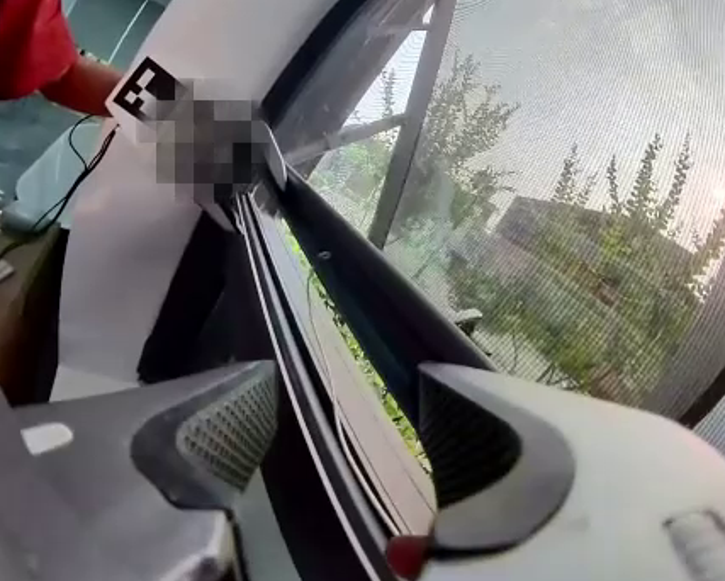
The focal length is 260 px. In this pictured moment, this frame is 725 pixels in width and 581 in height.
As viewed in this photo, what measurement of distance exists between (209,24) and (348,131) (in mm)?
334

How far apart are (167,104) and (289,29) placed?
1.107ft

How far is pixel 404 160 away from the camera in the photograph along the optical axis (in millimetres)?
548

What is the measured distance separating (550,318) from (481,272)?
0.142 metres

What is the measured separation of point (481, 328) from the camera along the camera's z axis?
45.7 cm

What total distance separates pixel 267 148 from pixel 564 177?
40.5 cm

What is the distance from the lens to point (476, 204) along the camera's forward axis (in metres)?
0.435

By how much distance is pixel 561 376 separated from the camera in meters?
0.348

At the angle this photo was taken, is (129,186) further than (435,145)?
No

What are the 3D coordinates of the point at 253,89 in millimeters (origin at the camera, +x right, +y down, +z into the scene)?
(-194, -353, 348)

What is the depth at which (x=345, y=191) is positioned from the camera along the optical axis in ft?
1.868

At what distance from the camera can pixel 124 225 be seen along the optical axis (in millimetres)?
377

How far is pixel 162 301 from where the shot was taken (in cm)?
52.0

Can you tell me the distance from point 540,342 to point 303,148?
54.5cm

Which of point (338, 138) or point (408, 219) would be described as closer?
point (338, 138)

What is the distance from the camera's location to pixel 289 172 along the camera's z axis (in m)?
0.253

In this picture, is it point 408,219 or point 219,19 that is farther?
point 408,219

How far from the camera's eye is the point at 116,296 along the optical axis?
453mm

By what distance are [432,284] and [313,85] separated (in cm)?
45.9

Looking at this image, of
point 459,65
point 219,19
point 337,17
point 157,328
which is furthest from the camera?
point 157,328

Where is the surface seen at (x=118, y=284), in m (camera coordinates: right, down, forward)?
(-0.538, 0.012, 0.439)

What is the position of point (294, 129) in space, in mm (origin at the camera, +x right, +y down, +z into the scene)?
(-126, -296, 409)

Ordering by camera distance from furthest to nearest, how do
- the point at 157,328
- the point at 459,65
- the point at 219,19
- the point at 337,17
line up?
the point at 157,328
the point at 459,65
the point at 337,17
the point at 219,19
